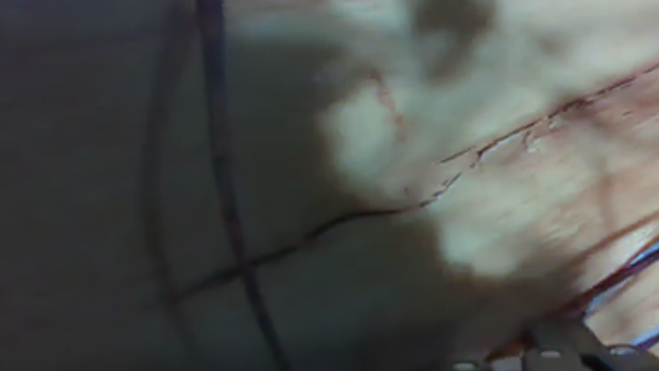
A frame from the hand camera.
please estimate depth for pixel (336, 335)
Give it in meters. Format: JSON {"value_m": 0.216}
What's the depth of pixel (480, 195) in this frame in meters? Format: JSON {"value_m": 0.220}
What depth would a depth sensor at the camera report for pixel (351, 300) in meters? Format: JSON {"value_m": 0.215}
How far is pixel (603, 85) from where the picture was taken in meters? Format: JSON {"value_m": 0.224}
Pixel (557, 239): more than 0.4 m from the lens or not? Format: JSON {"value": false}
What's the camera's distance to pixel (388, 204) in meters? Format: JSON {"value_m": 0.211}
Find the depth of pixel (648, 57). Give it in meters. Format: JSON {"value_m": 0.228}
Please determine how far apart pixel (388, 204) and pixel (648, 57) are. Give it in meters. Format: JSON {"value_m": 0.088}
